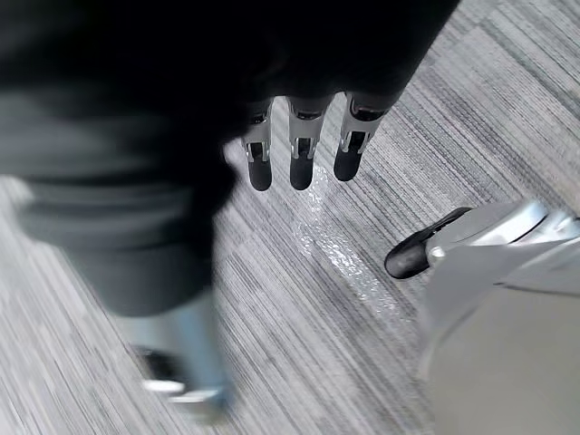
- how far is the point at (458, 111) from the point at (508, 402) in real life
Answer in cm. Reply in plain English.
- distance from the point at (508, 402) to the point at (458, 111) is roughly 59.7 cm
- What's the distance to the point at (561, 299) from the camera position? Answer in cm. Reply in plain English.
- The point at (561, 299) is at a depth of 13.4 cm.
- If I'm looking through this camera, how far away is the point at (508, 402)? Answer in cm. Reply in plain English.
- The point at (508, 402) is at a depth of 13.1 cm.
